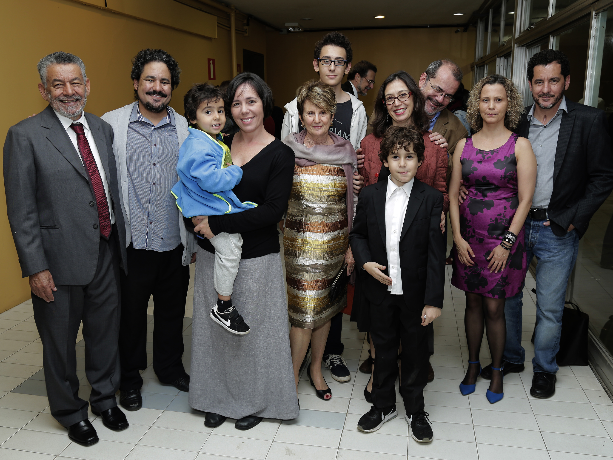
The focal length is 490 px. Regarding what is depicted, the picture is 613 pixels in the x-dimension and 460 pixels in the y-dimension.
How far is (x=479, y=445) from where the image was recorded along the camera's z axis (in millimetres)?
2495

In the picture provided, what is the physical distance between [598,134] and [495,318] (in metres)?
1.18

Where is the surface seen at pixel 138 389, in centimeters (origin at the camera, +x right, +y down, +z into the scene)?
(-100, 95, 290)

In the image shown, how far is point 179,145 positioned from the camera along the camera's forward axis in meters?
2.78

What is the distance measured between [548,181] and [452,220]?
596mm

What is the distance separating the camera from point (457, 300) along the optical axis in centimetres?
459

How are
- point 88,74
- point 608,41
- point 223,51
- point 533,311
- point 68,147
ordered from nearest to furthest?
point 68,147 < point 608,41 < point 533,311 < point 88,74 < point 223,51

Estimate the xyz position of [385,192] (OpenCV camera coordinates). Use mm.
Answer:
(401, -191, 2492)

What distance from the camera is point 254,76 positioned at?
2472 mm

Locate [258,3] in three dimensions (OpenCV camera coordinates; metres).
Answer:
(-0.83, -3.87, 8.35)

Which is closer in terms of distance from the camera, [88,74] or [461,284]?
[461,284]

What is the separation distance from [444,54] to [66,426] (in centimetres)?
1102

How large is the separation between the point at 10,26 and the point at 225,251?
326 centimetres

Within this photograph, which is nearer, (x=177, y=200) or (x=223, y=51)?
(x=177, y=200)

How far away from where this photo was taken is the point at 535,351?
304cm

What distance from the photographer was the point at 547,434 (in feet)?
8.48

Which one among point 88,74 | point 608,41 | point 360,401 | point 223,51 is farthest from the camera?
point 223,51

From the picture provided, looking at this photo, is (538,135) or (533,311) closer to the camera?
(538,135)

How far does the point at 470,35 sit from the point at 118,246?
34.4ft

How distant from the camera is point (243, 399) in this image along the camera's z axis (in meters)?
2.66

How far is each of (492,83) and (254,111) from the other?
1.33 m

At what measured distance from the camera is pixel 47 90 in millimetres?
2391

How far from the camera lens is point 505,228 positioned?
276cm
